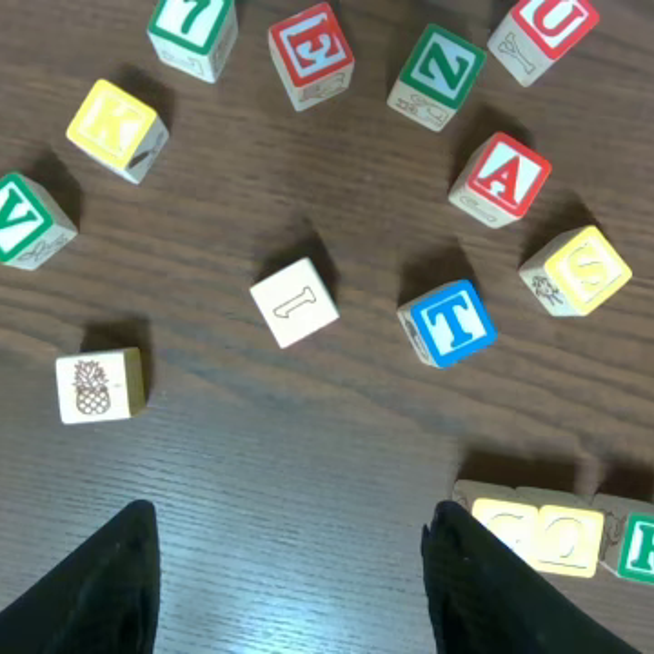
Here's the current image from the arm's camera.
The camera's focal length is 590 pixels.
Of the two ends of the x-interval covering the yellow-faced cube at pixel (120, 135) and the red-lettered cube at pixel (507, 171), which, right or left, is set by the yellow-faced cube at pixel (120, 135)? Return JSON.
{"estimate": "left"}
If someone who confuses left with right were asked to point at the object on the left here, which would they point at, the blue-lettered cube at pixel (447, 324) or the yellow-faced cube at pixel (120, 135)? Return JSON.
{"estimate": "the blue-lettered cube"}
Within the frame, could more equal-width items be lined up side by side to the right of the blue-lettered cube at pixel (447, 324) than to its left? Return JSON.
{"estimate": "no"}
